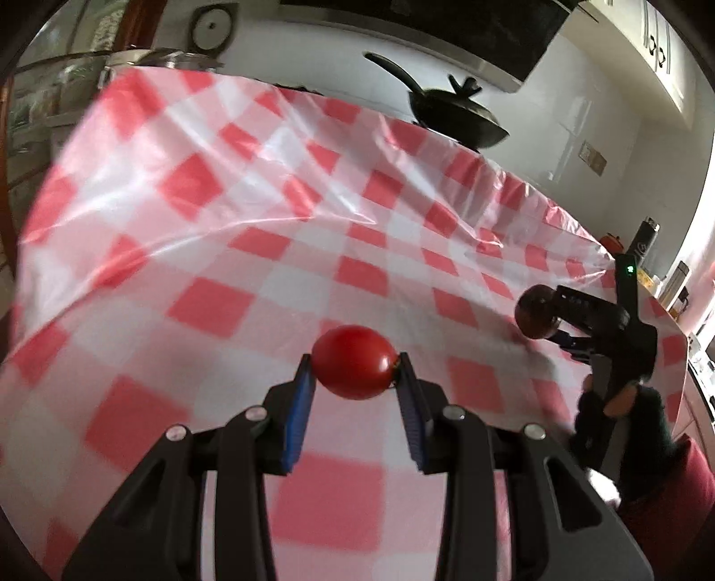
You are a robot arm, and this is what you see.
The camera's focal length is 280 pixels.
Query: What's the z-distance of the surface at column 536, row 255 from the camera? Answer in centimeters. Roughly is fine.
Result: 47 cm, roughly.
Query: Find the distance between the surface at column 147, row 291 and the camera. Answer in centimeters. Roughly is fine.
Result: Close to 17 cm.
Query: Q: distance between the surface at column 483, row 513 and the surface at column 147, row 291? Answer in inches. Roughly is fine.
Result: approx 9 in
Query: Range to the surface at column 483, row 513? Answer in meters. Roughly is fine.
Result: 0.04 m from the camera.
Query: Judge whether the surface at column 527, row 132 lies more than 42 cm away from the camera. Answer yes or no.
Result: Yes
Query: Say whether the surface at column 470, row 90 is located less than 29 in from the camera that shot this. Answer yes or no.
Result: Yes
